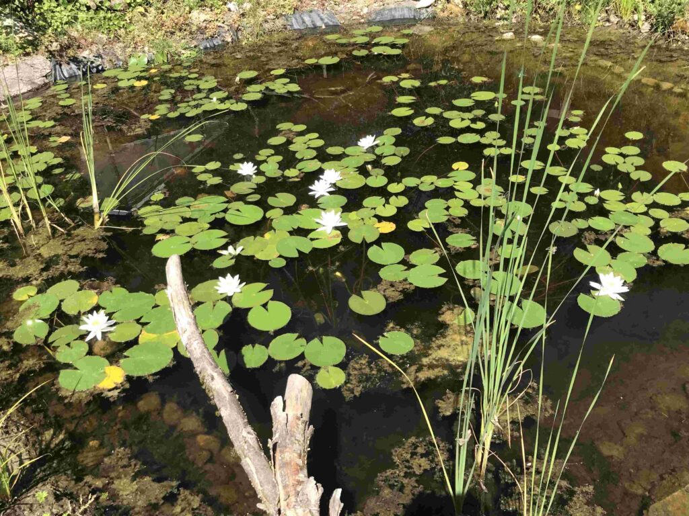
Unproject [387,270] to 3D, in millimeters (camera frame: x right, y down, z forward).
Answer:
(197, 57, 2289)

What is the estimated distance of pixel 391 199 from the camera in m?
2.78

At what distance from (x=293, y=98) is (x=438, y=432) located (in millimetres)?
3249

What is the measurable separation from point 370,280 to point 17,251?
1853 mm

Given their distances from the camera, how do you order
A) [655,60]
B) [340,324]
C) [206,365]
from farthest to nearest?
[655,60]
[340,324]
[206,365]

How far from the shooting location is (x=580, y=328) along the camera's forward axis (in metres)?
2.05

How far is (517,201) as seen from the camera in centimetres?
257

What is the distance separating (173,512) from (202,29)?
546cm

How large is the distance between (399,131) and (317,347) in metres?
1.98

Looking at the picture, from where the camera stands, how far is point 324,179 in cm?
288

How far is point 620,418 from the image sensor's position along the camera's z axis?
1718 mm

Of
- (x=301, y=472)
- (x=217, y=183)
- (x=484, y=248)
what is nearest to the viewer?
(x=301, y=472)

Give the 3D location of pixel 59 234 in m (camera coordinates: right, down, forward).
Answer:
(-1.54, -0.13, 2.73)

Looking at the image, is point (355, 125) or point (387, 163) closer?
point (387, 163)

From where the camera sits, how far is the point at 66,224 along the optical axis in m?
2.82

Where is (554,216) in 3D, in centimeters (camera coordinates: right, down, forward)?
(110, -22, 264)

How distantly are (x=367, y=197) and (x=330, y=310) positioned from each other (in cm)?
90

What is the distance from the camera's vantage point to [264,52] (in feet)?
17.5

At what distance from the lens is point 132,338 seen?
2.05 m

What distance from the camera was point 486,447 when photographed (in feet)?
4.81

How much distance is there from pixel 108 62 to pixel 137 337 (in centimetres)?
415

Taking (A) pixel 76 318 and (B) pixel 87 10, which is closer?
(A) pixel 76 318
